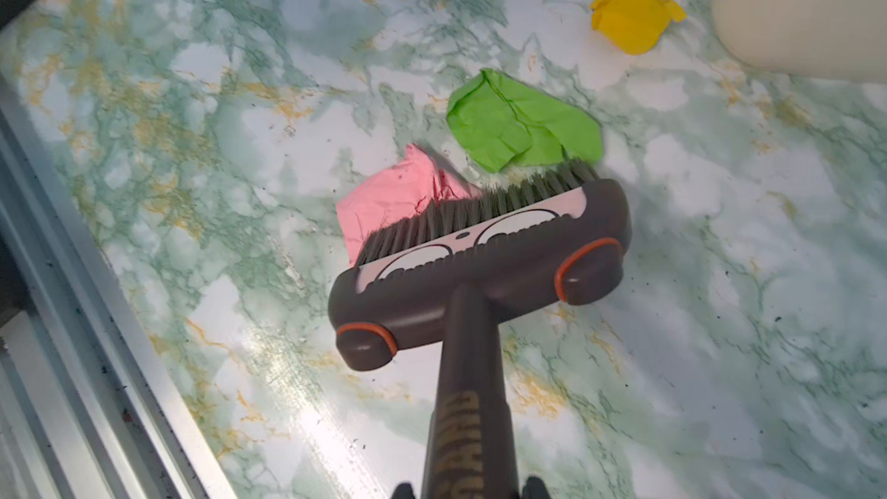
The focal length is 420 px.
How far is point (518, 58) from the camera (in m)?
0.30
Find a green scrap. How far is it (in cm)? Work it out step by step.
Position in the image: (513, 125)
Edge pixels: (509, 164), (541, 92)
Apparent size = sqrt((541 - 509)^2 + (164 - 92)^2) = 79 px
Actual size ≈ 5.3 cm
Distance from the camera = focal length * actual size / apparent size = 420 * 5.3 / 79 = 28.2 cm
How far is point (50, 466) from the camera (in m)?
0.28
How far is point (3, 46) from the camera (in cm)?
35.8
